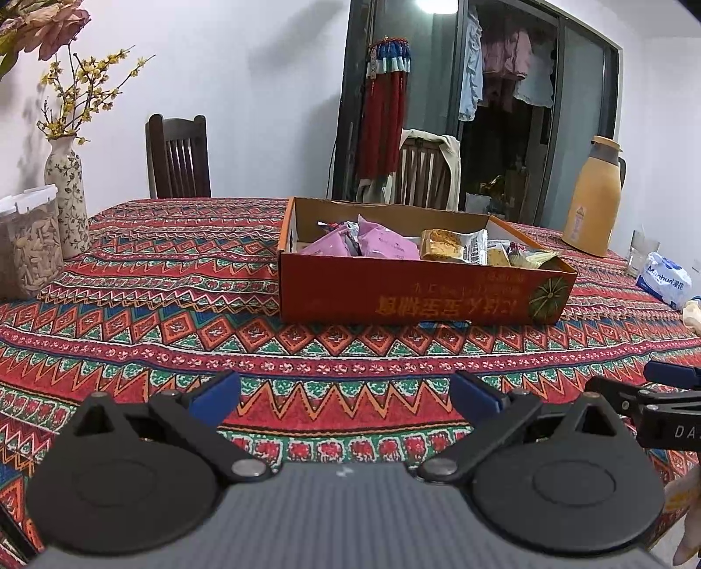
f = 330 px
Prompt: In terms of distance from the camera, by what margin does point (429, 143) exceed point (288, 255)? Use a full sentence.
Response: Relative to point (288, 255), point (429, 143) is further back by 136.3 centimeters.

Prompt: Compared with point (501, 204), is point (529, 416) farther from the camera?
Response: no

Prompt: What distance is point (163, 142) from the camera at? Use a full sentence.
Response: The camera's distance to point (163, 142) comes out to 76.4 centimeters.

Prompt: How far does point (564, 411) lie from the point of view of this shot? Use a full sentence.
Response: The camera's distance to point (564, 411) comes out to 8.1 centimeters.

Prompt: In the actual world, point (501, 204) is how far from point (288, 255)? Use a full sentence.
Response: Measured point to point, point (501, 204) and point (288, 255) are 411.0 centimeters apart.

